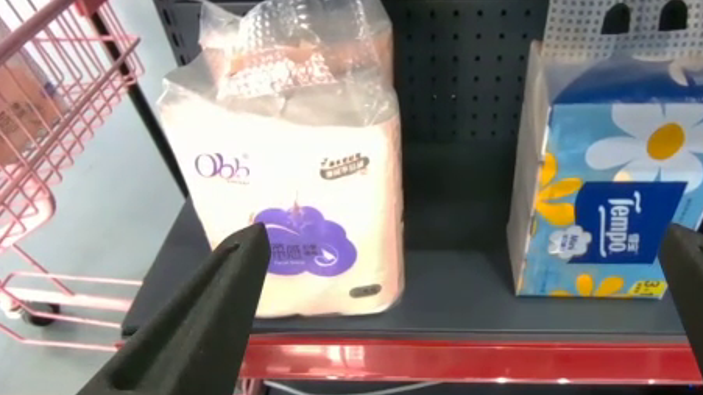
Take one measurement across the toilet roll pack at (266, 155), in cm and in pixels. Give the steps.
True size ~ 14.9 cm
Edges: (179, 164), (398, 144)
Apparent size = sqrt((398 - 179)**2 + (164 - 144)**2) = 220 px
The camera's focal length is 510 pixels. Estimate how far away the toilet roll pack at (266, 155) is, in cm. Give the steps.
Distance = focal length * true size / apparent size = 510 * 14.9 / 220 = 34.5 cm
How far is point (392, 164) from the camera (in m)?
0.350
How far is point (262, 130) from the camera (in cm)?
32.6
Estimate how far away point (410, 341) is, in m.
0.428
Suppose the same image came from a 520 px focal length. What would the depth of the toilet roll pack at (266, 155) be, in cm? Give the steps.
Distance = focal length * true size / apparent size = 520 * 14.9 / 220 = 35.2 cm
